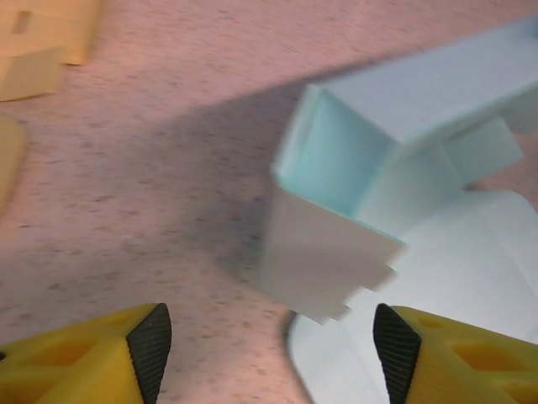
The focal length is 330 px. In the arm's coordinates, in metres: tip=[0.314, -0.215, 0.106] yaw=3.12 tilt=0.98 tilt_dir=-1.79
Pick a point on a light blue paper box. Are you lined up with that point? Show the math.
Light blue paper box: pixel (385, 143)
Going straight down, the gripper lands at: (224, 345)
Gap right in the image: about 0.031 m
Gap up in the image: about 0.052 m
Image right, in the arm's axes = (cos(yaw), sin(yaw)) = (cos(3.12), sin(3.12)) = (-1.000, 0.022)
Image up, in the arm's axes = (-sin(yaw), cos(yaw)) = (-0.022, -1.000)
Move = gap right * image right + gap up * image up = 0.031 * (-1.000, 0.022) + 0.052 * (-0.022, -1.000) = (-0.032, -0.051) m
Goal = tip + move = (0.314, -0.215) + (-0.032, -0.051) = (0.282, -0.266) m
Distance to move = sqrt((-0.032)^2 + (-0.051)^2) = 0.060 m
Lined up (within 0.02 m)? 0.060 >= 0.02, so no
